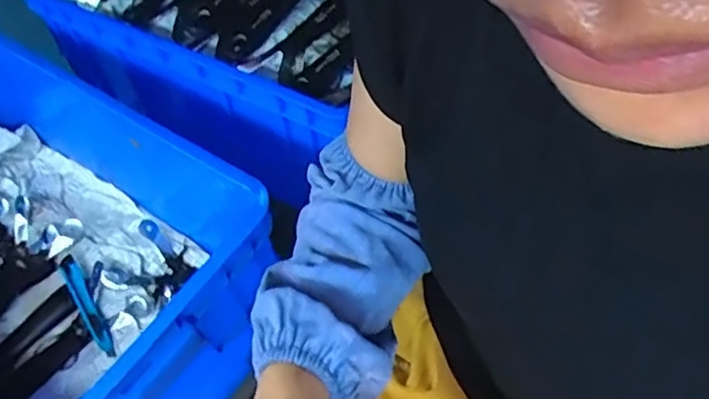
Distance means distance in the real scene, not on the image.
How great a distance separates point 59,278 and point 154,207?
13.2cm

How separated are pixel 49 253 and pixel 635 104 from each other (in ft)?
2.389

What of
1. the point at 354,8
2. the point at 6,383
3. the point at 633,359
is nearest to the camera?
the point at 633,359

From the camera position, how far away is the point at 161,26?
0.748 meters

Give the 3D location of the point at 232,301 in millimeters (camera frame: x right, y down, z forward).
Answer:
(-103, 86, 525)

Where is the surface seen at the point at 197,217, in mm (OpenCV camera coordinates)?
(-185, 21, 732)

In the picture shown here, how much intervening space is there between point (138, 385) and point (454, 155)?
0.294 metres

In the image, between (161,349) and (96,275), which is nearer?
(161,349)

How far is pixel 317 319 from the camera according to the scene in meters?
0.354

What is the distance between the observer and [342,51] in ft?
2.290

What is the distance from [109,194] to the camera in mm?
788

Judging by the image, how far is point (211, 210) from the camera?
72.6 cm

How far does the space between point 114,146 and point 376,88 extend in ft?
2.000

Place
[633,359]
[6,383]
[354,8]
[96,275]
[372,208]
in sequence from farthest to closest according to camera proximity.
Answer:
[96,275], [6,383], [372,208], [354,8], [633,359]

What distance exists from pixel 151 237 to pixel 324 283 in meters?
0.388

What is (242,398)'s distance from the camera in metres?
0.619

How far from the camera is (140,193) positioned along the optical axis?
30.38 inches

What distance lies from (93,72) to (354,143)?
22.58 inches

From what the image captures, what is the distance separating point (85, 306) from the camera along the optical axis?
67.7cm

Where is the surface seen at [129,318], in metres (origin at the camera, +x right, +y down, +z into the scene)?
(-0.248, 0.131, 0.687)

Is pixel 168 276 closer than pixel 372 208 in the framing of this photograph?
No

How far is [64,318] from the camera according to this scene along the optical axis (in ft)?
2.239

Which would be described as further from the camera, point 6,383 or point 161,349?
point 6,383
